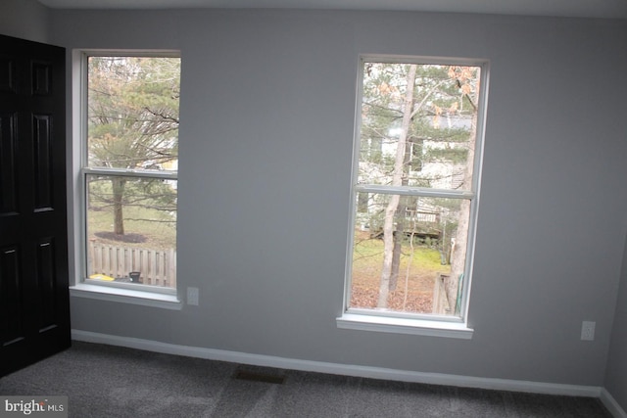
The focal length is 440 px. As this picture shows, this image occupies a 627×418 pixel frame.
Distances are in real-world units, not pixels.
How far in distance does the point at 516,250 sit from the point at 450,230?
0.40 meters

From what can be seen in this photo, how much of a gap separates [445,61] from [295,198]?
4.06ft

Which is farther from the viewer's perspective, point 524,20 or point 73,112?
point 73,112

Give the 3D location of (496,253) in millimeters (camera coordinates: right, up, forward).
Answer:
(1107, -267, 2684)

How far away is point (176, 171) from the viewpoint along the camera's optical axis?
3.02 metres

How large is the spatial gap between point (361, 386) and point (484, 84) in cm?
199

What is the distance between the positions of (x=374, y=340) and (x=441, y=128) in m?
1.40

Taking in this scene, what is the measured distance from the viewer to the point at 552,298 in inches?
106

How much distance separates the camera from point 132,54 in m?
2.98

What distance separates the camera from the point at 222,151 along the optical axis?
2855 millimetres

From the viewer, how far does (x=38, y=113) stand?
2762 millimetres

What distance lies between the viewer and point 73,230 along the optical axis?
3.13 m

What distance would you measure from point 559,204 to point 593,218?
0.21 meters

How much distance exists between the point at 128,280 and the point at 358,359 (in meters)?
1.74

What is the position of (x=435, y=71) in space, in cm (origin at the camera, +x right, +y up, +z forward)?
(75, 84, 271)

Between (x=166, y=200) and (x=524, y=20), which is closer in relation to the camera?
(x=524, y=20)

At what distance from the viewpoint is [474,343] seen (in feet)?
9.05

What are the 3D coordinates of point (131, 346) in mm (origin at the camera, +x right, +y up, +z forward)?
(-1282, -967, 3123)

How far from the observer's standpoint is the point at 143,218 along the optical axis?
10.3ft

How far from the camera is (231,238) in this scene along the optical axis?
2.92 metres
